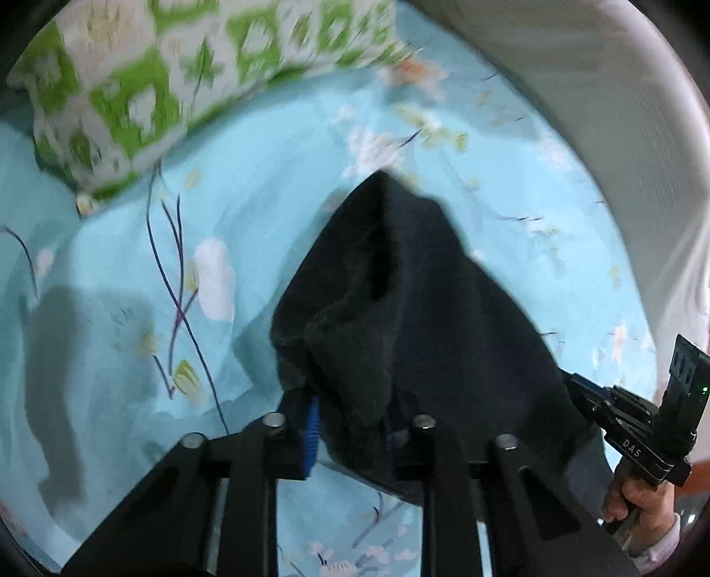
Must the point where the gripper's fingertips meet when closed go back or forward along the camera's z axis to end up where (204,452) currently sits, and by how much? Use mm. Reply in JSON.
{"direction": "back", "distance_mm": 69}

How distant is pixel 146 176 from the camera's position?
0.113m

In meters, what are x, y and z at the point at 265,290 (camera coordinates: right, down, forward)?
(-0.044, -0.003, 0.137)

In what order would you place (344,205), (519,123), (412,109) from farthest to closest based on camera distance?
(519,123) → (412,109) → (344,205)

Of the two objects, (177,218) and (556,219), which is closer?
(177,218)

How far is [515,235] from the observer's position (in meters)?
0.238

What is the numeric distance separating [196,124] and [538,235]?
1.113ft

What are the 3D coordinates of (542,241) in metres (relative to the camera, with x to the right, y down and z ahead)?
(0.226, -0.064, 0.258)

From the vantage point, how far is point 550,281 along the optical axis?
0.839 ft

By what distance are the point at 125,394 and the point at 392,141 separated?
246 mm

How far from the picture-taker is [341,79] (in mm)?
182

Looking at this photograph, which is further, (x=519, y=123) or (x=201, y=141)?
(x=519, y=123)

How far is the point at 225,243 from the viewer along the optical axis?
0.420ft

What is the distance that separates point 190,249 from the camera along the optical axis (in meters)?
0.119

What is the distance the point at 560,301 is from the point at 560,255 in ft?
0.194

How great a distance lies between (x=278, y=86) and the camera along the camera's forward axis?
0.508ft

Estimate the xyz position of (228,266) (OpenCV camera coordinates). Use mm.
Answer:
(-61, -15, 127)

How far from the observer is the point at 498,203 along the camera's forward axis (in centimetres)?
23.4

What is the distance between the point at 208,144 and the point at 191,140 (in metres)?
0.013

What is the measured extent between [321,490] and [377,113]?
27.6cm

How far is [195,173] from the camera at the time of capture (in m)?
0.124

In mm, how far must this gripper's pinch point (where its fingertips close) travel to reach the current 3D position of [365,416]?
37

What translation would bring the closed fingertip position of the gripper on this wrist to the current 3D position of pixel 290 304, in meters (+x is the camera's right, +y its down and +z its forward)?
(-0.029, -0.031, 0.002)

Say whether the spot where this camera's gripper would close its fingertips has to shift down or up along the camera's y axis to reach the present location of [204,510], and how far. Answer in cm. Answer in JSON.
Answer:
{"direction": "down", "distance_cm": 1.9}

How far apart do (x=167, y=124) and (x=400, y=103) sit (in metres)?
0.202

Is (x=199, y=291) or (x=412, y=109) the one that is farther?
(x=412, y=109)

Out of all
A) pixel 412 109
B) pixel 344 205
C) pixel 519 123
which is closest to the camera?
pixel 344 205
